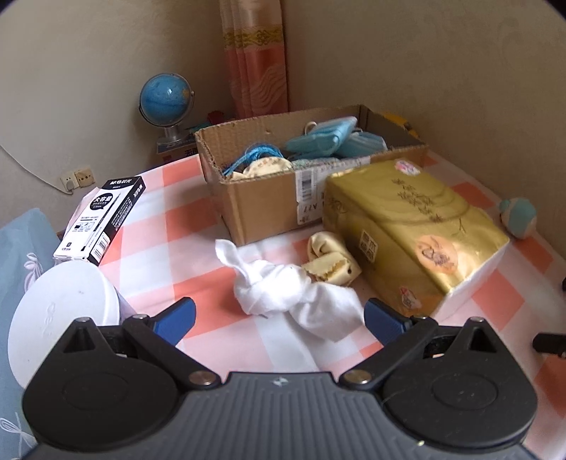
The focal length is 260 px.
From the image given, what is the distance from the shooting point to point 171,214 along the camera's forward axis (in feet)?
0.936

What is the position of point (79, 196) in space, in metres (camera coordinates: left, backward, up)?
(0.980, -0.998, 0.201)

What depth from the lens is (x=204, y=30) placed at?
2.688 feet

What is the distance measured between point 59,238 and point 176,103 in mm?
968

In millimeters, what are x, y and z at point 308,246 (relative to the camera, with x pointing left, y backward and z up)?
(-22, -207, -7)

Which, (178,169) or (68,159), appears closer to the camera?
(178,169)

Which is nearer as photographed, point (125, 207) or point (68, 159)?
point (125, 207)

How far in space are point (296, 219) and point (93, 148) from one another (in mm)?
1151

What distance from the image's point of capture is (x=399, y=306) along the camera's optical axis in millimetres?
164

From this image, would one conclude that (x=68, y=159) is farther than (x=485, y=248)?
Yes

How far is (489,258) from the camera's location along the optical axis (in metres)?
0.133

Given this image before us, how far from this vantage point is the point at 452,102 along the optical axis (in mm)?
301

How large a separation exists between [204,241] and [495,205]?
0.363 meters

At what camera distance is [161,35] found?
29.70 inches

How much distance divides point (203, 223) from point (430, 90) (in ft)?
1.312

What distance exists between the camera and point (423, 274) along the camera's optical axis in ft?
0.444

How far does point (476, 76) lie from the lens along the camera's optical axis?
0.784ft

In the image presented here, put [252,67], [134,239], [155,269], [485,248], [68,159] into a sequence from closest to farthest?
[485,248] → [155,269] → [134,239] → [252,67] → [68,159]

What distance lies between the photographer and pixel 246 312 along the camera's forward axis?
175 mm

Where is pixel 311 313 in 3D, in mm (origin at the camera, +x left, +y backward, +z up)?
(-21, -168, -49)

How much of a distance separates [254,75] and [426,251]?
2.461 ft

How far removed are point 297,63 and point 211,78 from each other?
50.2 cm

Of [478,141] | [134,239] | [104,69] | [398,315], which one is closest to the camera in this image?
[398,315]
